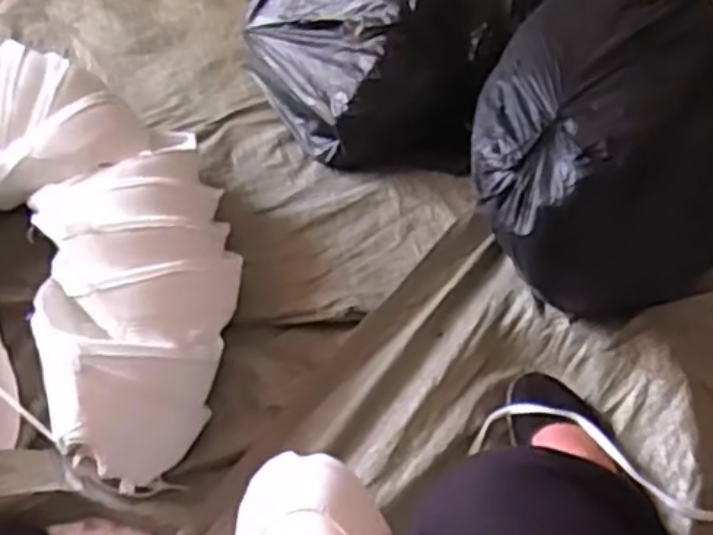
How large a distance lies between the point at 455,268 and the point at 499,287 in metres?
0.067

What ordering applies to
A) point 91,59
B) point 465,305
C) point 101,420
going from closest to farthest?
point 101,420
point 465,305
point 91,59

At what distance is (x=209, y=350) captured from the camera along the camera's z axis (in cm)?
89.3

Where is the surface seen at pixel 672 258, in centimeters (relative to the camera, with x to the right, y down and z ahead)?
(34.2, -0.9, 89.6)

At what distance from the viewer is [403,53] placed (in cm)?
101.1

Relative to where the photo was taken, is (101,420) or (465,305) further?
(465,305)

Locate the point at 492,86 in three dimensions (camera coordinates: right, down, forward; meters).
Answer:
(0.149, -0.198, 0.914)

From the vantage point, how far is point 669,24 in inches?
36.67

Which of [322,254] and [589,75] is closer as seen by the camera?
[589,75]

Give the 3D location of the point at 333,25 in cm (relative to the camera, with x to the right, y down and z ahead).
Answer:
(-2.8, -30.3, 105.1)

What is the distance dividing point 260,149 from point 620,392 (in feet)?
1.795

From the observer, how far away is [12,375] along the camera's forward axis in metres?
0.901

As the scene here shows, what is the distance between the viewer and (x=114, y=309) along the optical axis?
2.779ft

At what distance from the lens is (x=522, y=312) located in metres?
0.949

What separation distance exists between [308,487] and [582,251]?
0.515 metres

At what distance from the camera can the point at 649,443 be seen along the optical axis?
0.854 m

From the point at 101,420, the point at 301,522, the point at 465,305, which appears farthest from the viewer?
the point at 465,305

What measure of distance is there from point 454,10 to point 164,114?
0.423 metres

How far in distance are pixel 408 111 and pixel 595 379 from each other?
0.387 meters

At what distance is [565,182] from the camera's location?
0.771 meters

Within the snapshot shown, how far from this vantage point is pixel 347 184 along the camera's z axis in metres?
1.076

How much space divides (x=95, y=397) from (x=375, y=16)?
1.775 ft

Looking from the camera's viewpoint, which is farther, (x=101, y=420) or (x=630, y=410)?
(x=630, y=410)
